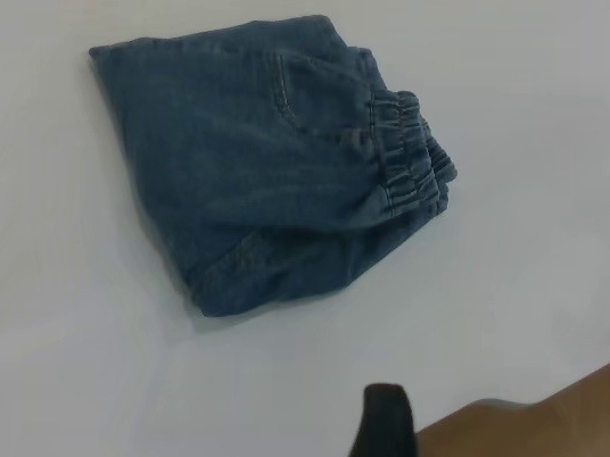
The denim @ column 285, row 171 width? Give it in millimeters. Around 248 mm across.
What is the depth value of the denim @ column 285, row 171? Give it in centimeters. Around 55.3 cm.
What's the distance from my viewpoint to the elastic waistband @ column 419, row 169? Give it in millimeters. Roughly 563 mm.
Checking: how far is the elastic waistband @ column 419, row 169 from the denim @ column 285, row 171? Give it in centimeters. It comes to 10.8 cm.
